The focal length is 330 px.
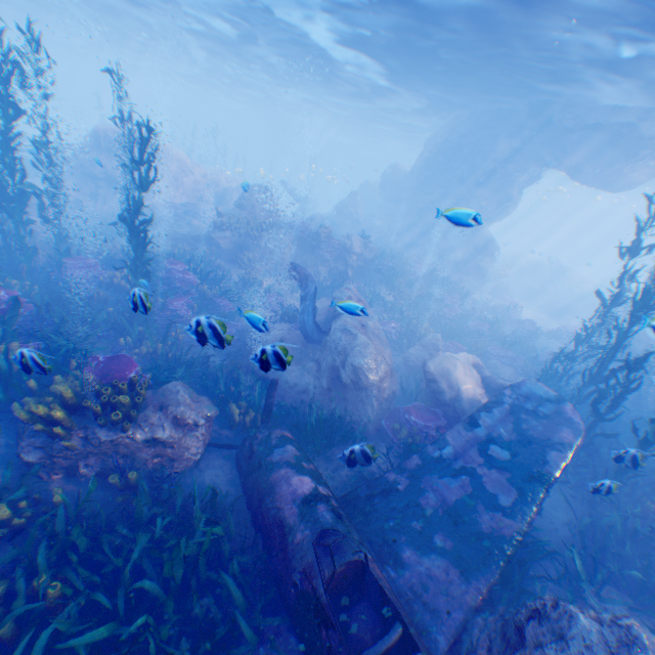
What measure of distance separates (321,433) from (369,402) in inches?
76.7

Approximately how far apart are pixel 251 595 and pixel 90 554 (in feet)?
7.79

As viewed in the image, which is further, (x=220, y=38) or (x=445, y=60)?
(x=220, y=38)

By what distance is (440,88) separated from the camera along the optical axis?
856 inches

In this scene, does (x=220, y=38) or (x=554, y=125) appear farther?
(x=220, y=38)

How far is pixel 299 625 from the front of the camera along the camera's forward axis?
419cm

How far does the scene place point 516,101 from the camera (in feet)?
67.2

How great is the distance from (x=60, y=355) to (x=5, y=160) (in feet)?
21.4

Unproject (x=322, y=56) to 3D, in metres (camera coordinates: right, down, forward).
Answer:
(-0.31, -17.99, 21.77)

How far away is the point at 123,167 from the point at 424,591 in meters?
14.6

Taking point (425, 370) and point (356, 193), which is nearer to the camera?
point (425, 370)

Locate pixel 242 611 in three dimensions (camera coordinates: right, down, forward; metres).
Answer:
(-1.18, 3.92, 4.52)

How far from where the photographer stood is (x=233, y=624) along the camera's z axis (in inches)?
173

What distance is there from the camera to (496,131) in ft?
75.7

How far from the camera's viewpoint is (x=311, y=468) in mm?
6039

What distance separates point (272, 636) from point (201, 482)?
2.85 m

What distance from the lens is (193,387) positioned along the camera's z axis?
375 inches

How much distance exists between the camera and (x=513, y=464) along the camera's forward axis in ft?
22.0

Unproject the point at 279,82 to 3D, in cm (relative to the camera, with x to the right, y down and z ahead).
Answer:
(-467, -2404, 3212)

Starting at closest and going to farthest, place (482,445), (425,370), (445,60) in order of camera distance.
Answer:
(482,445) → (425,370) → (445,60)

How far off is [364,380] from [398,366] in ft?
14.1

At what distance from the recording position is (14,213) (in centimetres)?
1009

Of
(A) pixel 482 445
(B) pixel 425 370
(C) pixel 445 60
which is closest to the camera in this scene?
(A) pixel 482 445
